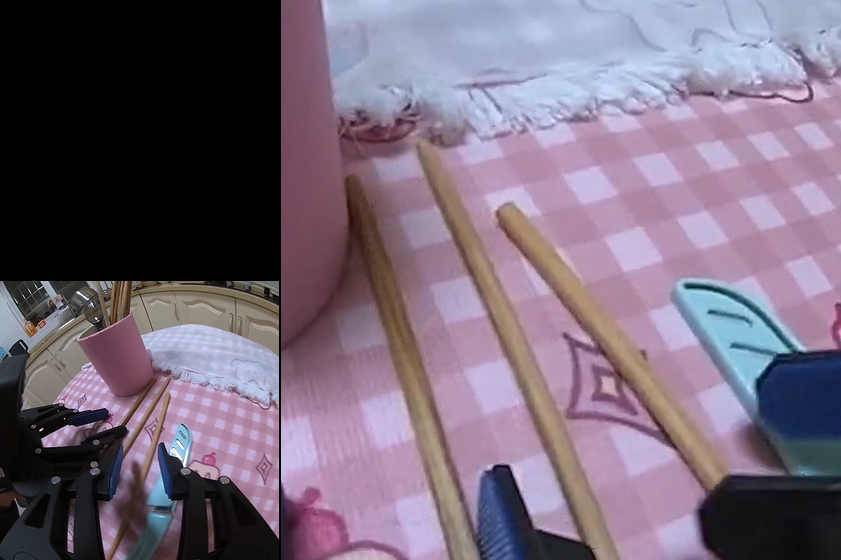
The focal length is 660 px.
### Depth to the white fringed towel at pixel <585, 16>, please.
24.4 centimetres

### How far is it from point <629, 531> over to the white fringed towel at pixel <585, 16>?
19.1 centimetres

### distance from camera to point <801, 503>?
9.1 centimetres

